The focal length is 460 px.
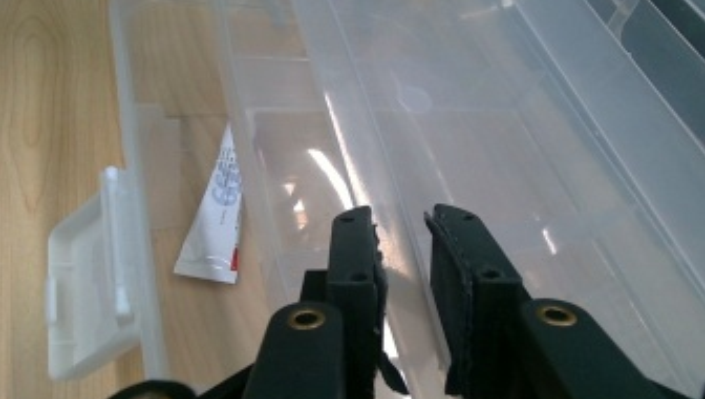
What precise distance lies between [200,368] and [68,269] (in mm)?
84

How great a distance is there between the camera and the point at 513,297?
0.245 ft

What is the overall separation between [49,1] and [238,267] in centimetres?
26.7

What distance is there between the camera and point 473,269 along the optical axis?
0.255 feet

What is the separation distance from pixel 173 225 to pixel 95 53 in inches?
6.27

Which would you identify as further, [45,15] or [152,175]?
[45,15]

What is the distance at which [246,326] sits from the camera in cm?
25.8

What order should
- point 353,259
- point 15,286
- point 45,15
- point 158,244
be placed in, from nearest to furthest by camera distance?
point 353,259, point 15,286, point 158,244, point 45,15

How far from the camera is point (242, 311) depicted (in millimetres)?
262

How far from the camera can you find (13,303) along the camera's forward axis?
23.1 centimetres

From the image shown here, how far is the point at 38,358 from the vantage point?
22.0 centimetres

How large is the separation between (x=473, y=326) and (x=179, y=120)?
30.0cm

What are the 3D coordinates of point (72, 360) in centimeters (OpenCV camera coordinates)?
(-10.4, 6.0, 17.0)

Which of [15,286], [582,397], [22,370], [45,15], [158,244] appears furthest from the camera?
[45,15]

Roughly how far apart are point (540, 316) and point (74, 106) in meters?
0.333

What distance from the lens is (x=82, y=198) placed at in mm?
273

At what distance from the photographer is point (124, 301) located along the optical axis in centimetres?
15.4

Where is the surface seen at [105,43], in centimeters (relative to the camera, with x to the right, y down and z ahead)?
(-18.6, -11.8, 35.1)

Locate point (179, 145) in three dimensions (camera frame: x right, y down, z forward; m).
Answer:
(-0.118, -0.036, 0.316)

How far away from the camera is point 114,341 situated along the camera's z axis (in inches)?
6.30

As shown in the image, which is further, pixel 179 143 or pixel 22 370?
pixel 179 143

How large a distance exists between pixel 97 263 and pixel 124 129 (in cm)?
5.6

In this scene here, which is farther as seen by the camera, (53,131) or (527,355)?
(53,131)
